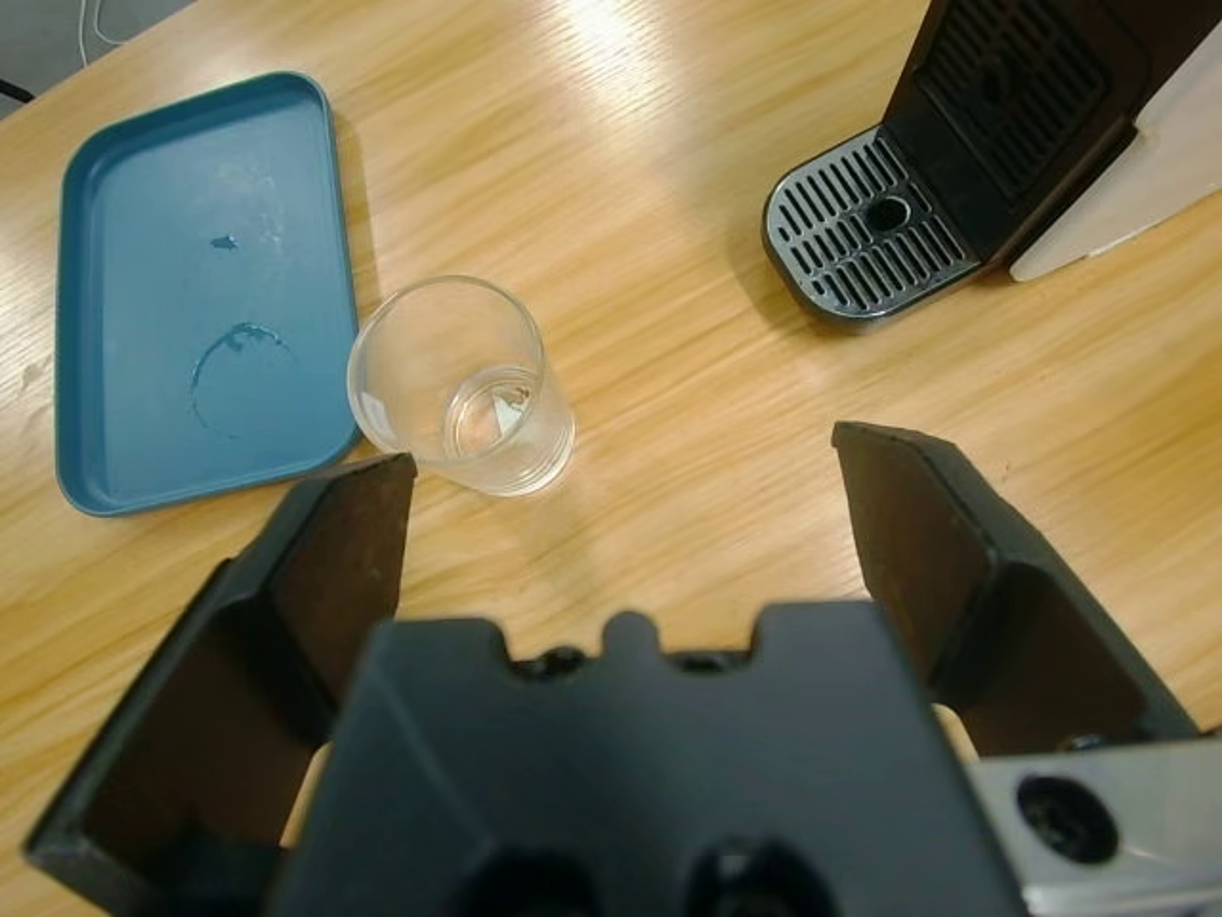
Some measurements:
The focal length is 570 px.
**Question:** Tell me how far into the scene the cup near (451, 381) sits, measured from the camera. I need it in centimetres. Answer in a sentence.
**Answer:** From the viewpoint of this photo, the cup near (451, 381) is 28 centimetres away.

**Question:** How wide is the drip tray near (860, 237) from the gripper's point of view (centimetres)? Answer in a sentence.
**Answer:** From the image, the width of the drip tray near (860, 237) is estimated at 8 centimetres.

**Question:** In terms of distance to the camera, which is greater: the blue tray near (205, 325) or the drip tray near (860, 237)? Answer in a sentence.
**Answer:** Between the blue tray near (205, 325) and the drip tray near (860, 237), the greater distance from the camera belongs to the blue tray.

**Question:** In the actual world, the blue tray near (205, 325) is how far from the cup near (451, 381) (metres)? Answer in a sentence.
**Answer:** The distance separating the blue tray near (205, 325) and the cup near (451, 381) is roughly 0.15 metres.

